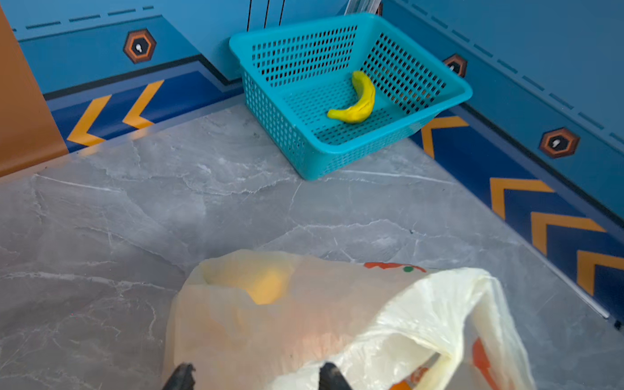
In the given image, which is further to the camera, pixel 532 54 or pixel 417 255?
pixel 532 54

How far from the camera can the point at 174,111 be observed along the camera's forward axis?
504mm

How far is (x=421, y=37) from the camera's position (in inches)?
24.65

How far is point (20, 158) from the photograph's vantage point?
1.170 ft

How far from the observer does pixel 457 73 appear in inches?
23.90

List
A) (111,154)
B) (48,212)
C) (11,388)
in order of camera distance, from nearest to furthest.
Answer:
(11,388) < (48,212) < (111,154)

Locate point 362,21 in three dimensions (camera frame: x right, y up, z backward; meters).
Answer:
(0.093, 0.321, -0.640)

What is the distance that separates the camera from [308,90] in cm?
62.5

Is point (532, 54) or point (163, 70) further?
point (532, 54)

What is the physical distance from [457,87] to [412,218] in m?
0.23

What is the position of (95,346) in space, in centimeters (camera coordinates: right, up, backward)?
(-22.4, -14.7, -27.1)

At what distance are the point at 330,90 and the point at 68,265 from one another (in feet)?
1.77

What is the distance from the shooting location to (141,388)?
26.6cm

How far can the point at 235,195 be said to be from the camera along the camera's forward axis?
1.413ft

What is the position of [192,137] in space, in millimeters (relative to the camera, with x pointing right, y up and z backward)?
(-196, 88, -468)

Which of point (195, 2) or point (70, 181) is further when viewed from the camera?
point (195, 2)

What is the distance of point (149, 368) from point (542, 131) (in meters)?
0.65

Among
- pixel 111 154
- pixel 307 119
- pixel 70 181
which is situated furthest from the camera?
pixel 307 119

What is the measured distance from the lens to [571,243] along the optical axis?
59.1cm

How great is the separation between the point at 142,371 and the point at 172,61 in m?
0.40

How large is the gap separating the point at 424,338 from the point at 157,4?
451 millimetres

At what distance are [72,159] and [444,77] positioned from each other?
0.62 m

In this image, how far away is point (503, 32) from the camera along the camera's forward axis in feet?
1.79
